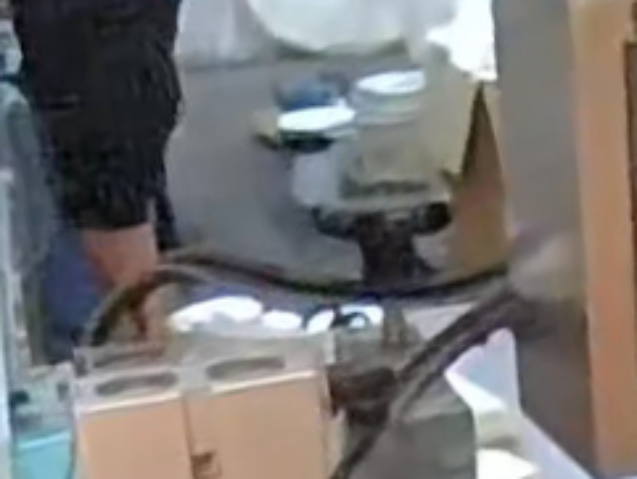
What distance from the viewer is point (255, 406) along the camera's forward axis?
0.415m

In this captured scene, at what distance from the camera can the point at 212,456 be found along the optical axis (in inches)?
16.35

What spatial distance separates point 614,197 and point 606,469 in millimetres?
92

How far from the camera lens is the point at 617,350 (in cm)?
51.1

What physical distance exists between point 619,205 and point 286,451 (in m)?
0.148

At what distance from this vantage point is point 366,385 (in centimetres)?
43.3

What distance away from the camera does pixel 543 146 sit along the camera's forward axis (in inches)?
21.84

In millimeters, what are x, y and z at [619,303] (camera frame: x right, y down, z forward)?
(97, 20, 508)

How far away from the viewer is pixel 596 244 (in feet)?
1.657

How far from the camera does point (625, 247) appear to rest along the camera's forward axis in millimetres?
504

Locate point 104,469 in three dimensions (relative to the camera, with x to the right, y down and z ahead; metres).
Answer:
(-0.054, 0.058, 0.409)

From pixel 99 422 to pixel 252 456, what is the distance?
0.040 m

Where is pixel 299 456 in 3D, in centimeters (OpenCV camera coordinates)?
(-0.5, 5.7, 41.9)

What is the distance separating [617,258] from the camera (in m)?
0.505

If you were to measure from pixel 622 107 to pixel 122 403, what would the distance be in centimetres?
18.5

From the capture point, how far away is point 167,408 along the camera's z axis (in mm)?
410
